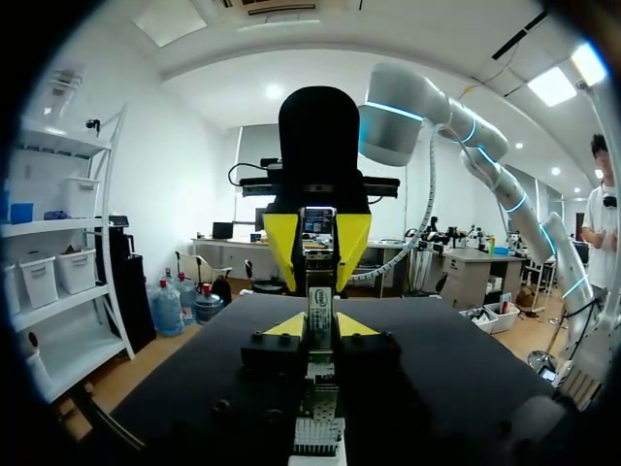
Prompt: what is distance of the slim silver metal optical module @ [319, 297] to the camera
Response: Approx. 10 centimeters.

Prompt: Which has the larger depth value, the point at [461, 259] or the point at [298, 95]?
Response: The point at [461, 259].

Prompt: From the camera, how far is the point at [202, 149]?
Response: Approx. 241 centimeters.

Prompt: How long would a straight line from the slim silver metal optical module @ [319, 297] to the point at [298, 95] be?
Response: Approx. 16 centimeters.

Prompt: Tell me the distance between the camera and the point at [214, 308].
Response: Approx. 136 centimeters.

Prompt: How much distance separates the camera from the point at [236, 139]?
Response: Approx. 295 centimeters.

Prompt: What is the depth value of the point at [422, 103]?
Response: Approx. 23 centimeters.

